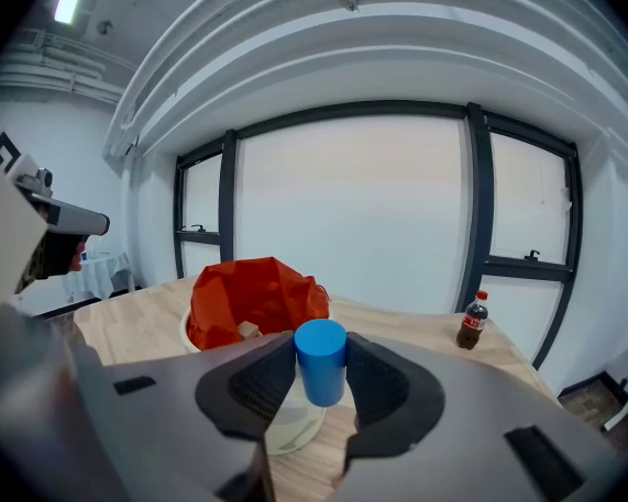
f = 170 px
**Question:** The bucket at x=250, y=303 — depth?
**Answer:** 0.259 m

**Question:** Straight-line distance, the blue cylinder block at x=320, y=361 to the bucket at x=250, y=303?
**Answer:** 0.201 m

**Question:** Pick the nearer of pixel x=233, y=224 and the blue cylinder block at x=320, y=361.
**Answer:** the blue cylinder block at x=320, y=361

